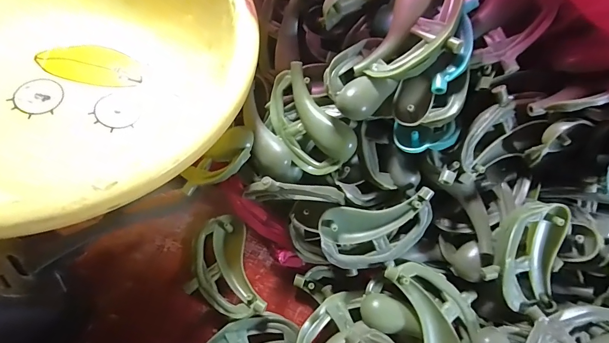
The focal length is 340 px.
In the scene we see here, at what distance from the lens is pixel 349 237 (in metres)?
0.198

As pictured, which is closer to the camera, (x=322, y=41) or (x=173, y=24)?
(x=322, y=41)

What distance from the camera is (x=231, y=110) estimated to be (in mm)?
174

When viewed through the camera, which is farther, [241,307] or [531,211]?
[241,307]

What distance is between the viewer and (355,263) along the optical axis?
0.199 m

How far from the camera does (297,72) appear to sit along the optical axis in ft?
0.677

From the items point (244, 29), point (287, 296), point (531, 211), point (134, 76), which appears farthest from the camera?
point (134, 76)

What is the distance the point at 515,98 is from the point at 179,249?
0.224 metres

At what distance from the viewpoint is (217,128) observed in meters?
0.168

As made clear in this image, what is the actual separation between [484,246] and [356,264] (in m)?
0.070

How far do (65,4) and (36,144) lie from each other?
0.117 meters

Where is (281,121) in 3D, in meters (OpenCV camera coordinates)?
(-0.014, -0.031, 0.210)

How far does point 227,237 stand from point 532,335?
184 mm

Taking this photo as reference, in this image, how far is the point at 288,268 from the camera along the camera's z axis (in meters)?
0.228

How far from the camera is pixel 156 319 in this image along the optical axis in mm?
216

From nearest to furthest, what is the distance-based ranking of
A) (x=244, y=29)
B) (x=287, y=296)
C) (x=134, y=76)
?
(x=244, y=29)
(x=287, y=296)
(x=134, y=76)

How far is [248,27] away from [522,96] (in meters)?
0.158

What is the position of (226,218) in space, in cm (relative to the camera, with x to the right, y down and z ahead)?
(-5.3, 3.2, 23.2)

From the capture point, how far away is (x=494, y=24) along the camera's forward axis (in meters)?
0.187

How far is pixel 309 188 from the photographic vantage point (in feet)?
0.612

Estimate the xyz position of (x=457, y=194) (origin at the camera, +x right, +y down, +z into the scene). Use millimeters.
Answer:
(86, 13, 194)

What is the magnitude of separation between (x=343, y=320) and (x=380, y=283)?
0.031 metres
